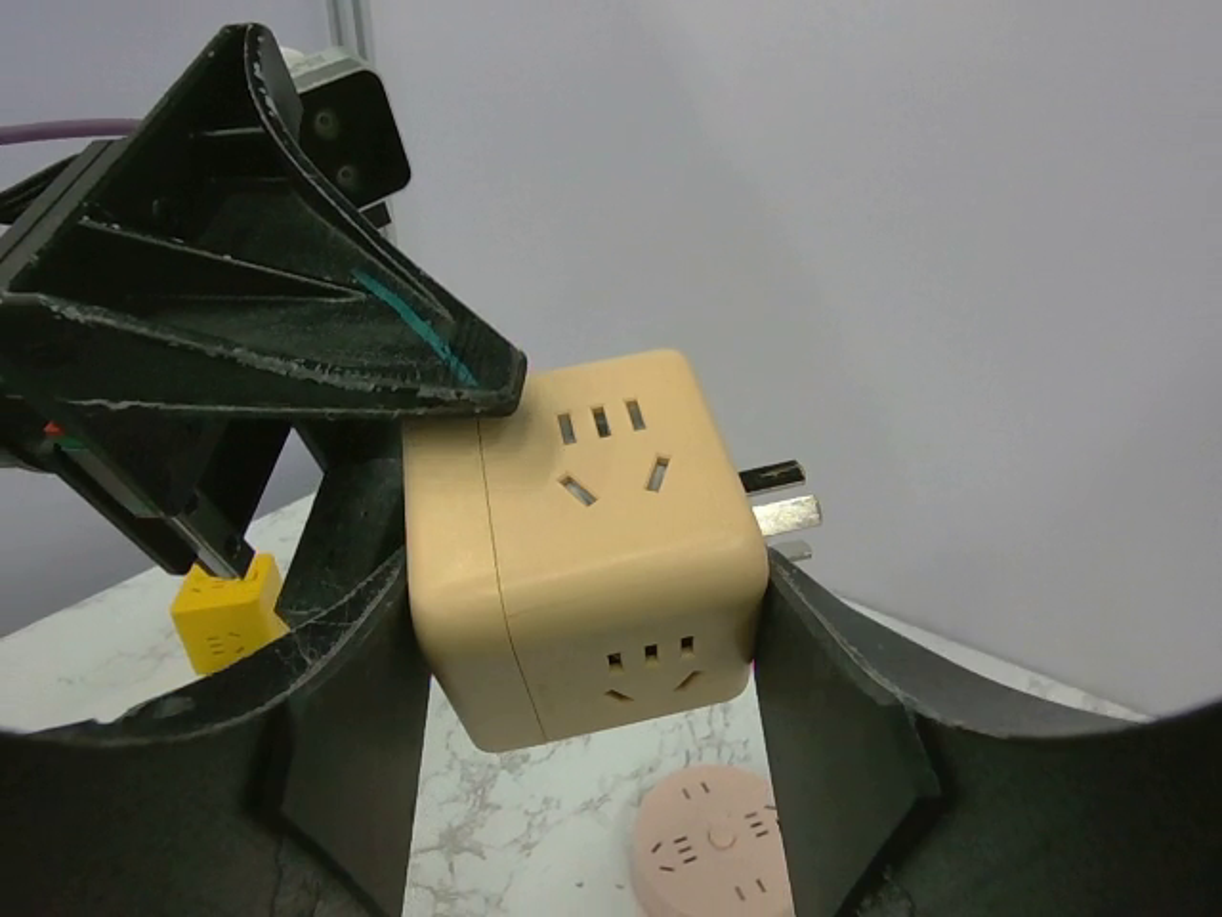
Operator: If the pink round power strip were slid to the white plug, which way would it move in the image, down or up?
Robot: up
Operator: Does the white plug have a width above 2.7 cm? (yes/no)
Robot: yes
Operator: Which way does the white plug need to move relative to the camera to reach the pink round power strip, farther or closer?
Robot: farther
